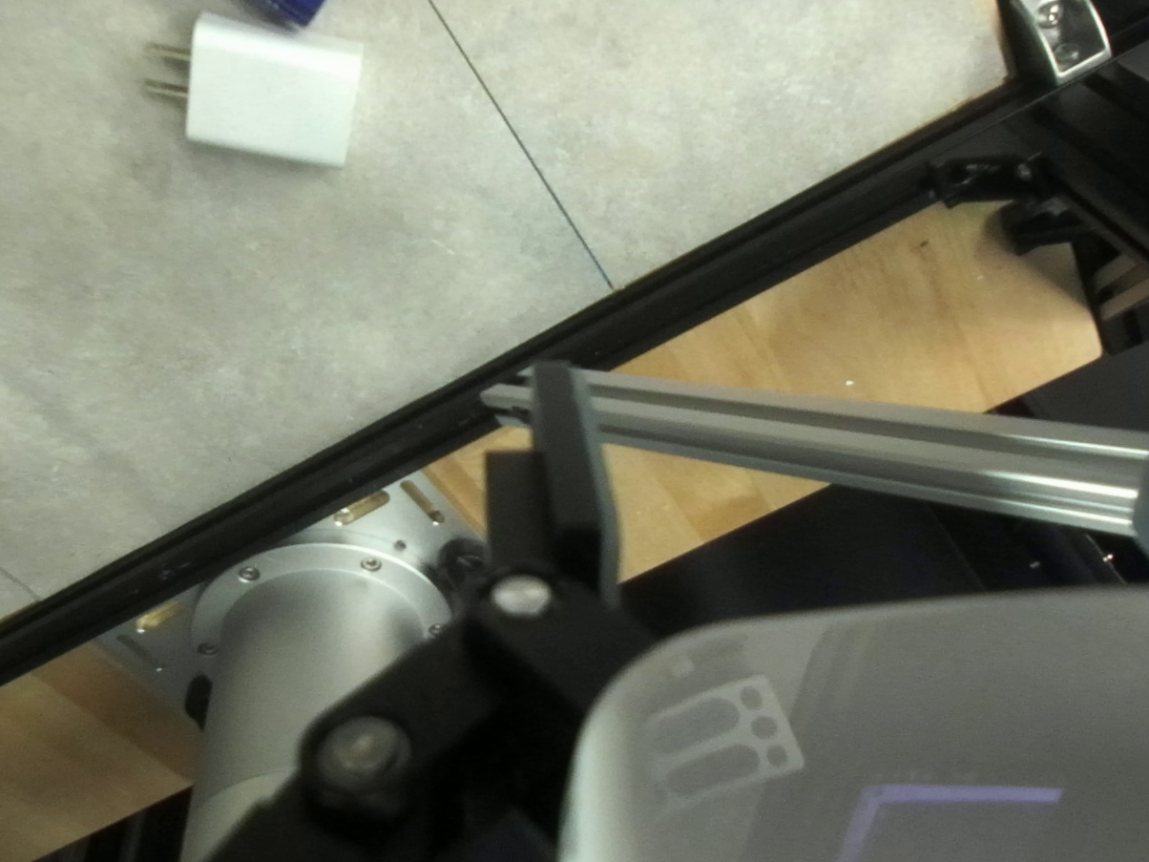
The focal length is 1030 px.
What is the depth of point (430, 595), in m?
0.502
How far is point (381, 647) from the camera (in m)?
0.450
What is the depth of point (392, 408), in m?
0.431
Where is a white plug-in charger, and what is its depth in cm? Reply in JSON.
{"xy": [273, 78], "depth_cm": 32.3}
